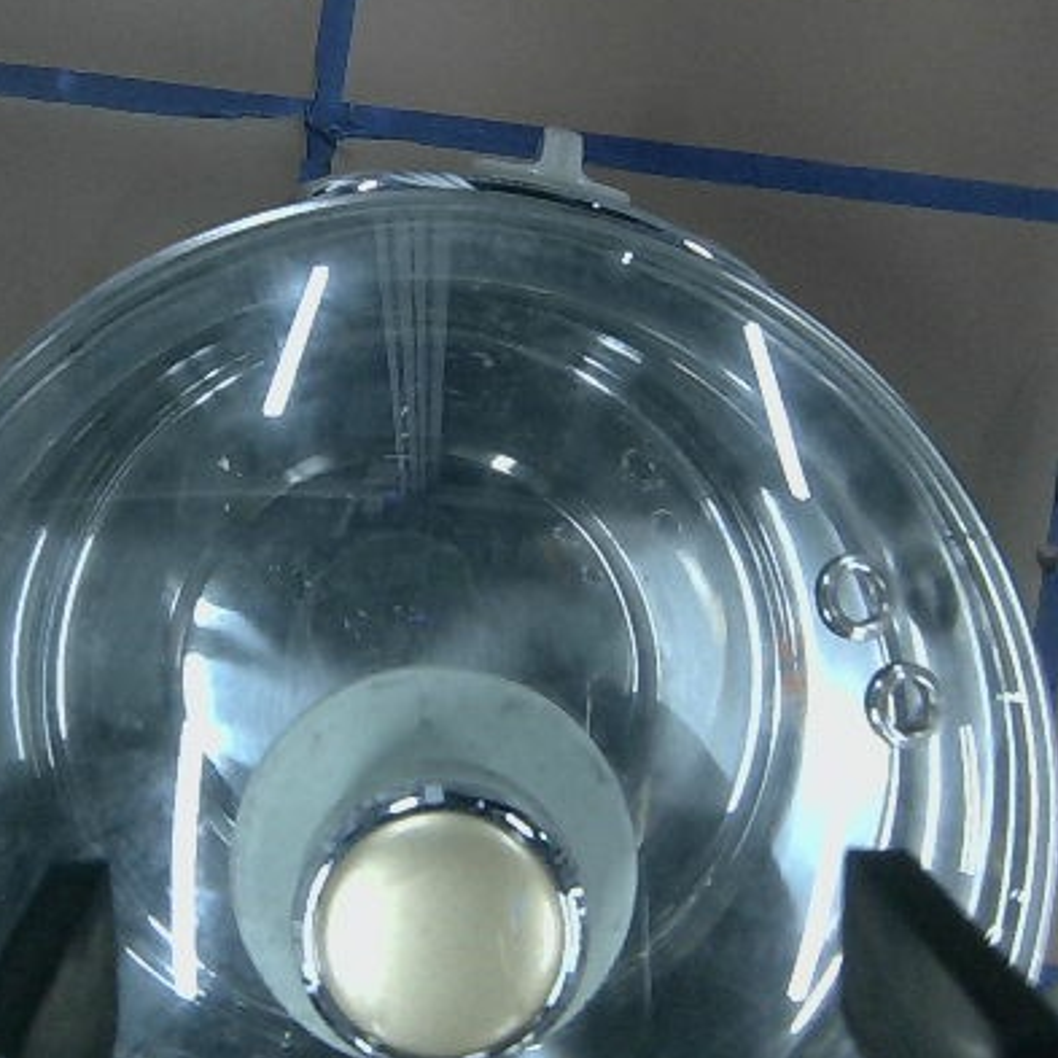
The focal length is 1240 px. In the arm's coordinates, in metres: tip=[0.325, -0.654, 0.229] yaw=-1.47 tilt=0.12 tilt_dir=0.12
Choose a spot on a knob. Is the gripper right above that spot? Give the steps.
Knob: pixel (440, 932)
Where the gripper would land: (459, 829)
Error right in the picture ≈ -0.004 m
Error up in the picture ≈ -0.016 m
Picture right, in the arm's axes = (cos(yaw), sin(yaw)) = (cos(-1.47), sin(-1.47)) = (0.101, -0.995)
Picture up, in the arm's axes = (-sin(yaw), cos(yaw)) = (0.995, 0.101)
Move = error right × picture right + error up × picture up = -0.004 × (0.101, -0.995) + (-0.016) × (0.995, 0.101) = (-0.016, 0.002) m
New position = tip + move = (0.325, -0.654) + (-0.016, 0.002) = (0.309, -0.652) m
Length of the move = √((-0.016)² + 0.002²) = 0.016 m
Lined up (within 0.02 m)? 0.016 < 0.02, so yes
